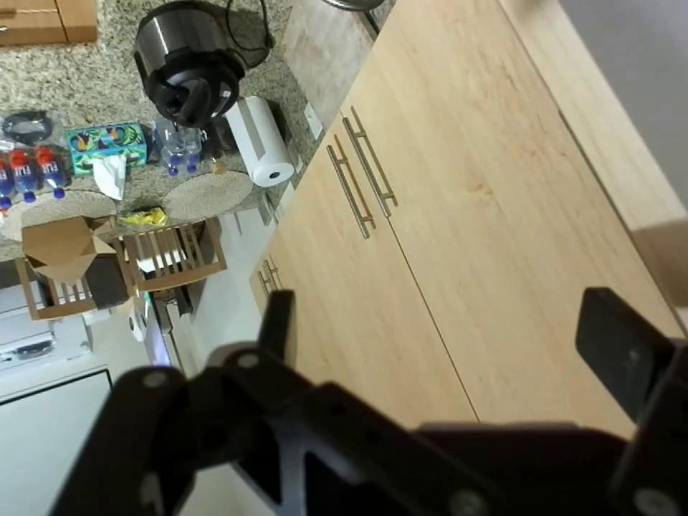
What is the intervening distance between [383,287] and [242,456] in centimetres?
85.8

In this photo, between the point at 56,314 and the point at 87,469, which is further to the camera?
the point at 56,314

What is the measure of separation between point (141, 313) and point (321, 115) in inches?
106.25

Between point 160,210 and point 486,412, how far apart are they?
162.5cm

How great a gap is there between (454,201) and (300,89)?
1056 mm

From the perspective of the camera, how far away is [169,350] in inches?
151.56

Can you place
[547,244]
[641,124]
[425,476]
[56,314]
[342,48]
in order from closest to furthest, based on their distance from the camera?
1. [425,476]
2. [641,124]
3. [547,244]
4. [342,48]
5. [56,314]

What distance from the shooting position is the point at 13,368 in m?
4.361

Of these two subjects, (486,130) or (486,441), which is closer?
(486,441)

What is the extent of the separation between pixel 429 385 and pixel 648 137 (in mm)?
553

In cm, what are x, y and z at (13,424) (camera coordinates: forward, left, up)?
(440.0, 277.2, -139.8)

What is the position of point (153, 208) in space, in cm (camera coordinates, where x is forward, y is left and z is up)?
(205.0, 74.6, 19.2)

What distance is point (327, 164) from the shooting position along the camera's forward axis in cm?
104.1

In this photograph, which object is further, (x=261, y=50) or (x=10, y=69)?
(x=261, y=50)

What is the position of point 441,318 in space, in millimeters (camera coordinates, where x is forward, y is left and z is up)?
(837, -154, -96)

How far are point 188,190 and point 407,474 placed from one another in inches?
79.56

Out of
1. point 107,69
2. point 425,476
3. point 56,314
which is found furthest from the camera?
point 56,314

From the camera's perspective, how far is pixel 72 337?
462.5cm

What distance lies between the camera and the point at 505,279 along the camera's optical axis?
695mm

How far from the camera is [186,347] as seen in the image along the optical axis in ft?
13.551

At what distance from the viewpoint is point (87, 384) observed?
470.6cm

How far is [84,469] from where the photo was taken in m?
0.084

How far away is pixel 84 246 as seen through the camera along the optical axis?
1.887 meters
